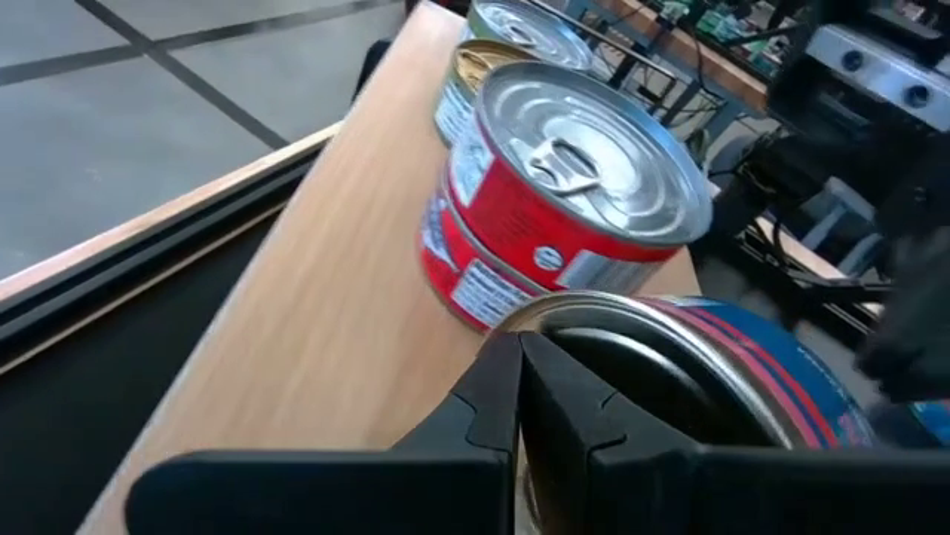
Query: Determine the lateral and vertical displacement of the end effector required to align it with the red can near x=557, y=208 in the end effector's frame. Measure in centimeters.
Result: Shift 1 cm to the right and 3 cm up.
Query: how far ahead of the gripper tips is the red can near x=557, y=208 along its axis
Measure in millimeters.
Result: Looks like 34 mm.
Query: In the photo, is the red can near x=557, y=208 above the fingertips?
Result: Yes.
